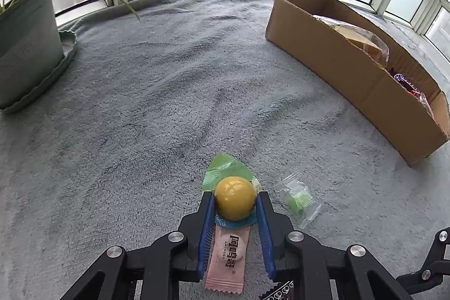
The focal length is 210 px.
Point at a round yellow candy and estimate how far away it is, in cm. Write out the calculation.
Location: (235, 193)
Edge pixels: (232, 220), (236, 176)
Apparent size = √((236 − 232)² + (220 − 176)²) = 44 px
Physical size ≈ 2.6 cm
Depth = focal length × physical size ÷ apparent size = 210 × 2.6 ÷ 44 = 12.4 cm
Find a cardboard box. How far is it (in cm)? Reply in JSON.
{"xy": [398, 115], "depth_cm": 15.8}
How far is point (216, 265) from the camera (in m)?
0.105
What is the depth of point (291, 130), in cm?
16.8
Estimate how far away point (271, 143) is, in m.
0.159
